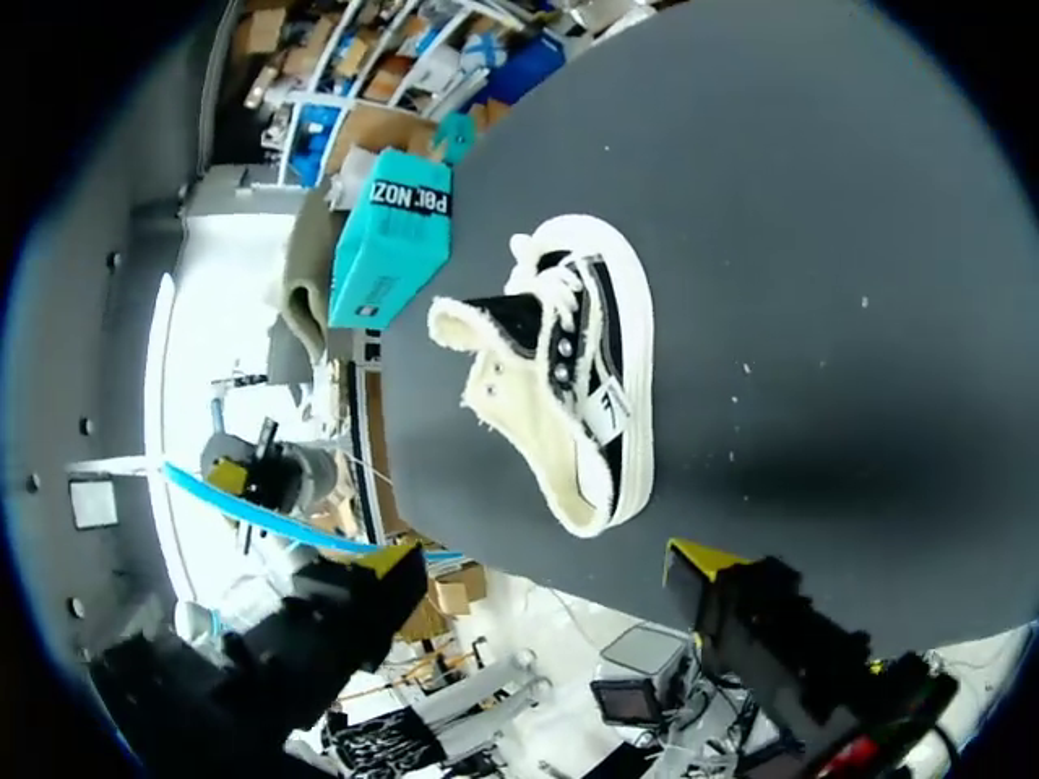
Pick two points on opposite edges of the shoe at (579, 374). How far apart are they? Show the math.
True size ≈ 14.2 cm
Endpoints: (481, 421), (652, 340)
Size in the image = sqrt((652 - 481)^2 + (421 - 340)^2) = 189 px
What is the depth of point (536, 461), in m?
0.270
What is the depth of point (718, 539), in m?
0.211
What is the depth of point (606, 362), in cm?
22.9
